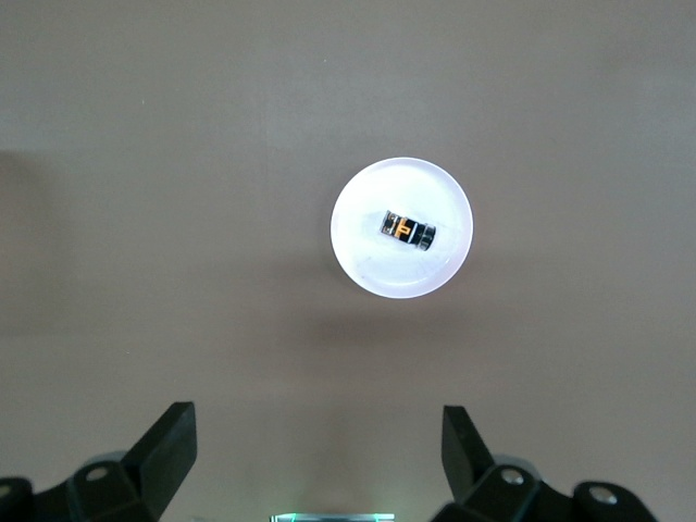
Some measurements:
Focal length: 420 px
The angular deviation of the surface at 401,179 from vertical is 86 deg.
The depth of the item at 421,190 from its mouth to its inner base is 1.5 cm.
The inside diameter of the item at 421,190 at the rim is 17.5 cm.
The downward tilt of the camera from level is 79 deg.
